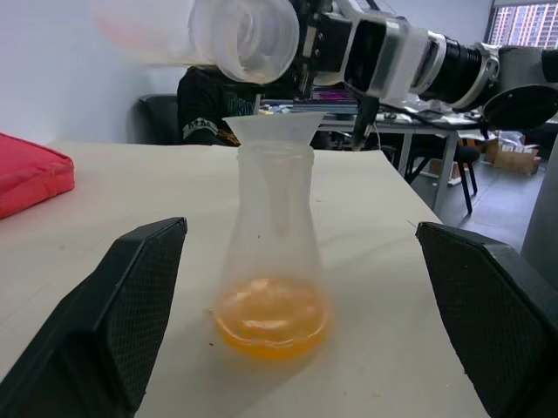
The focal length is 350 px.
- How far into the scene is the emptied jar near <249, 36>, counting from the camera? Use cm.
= 19.1
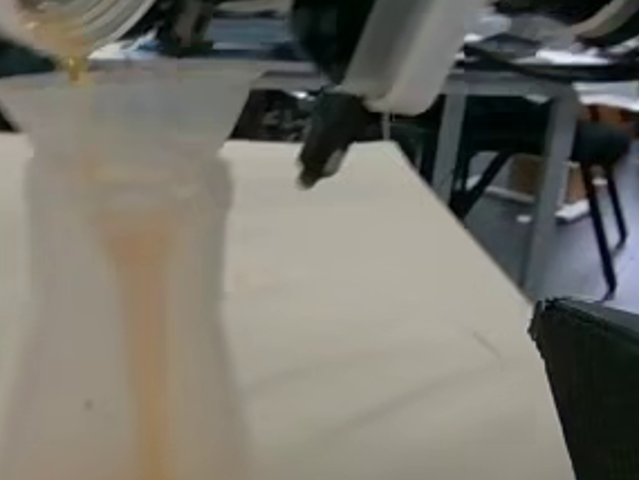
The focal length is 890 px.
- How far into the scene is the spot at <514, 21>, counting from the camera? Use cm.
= 35.1
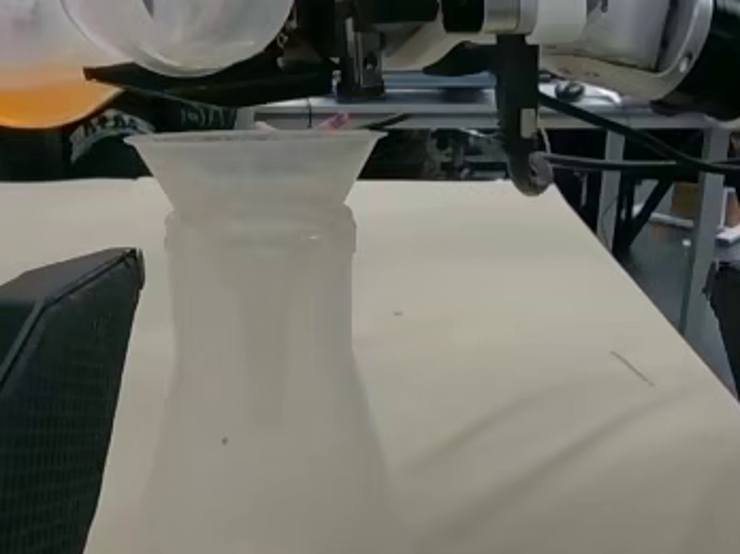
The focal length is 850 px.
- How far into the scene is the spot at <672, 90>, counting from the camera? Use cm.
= 34.7
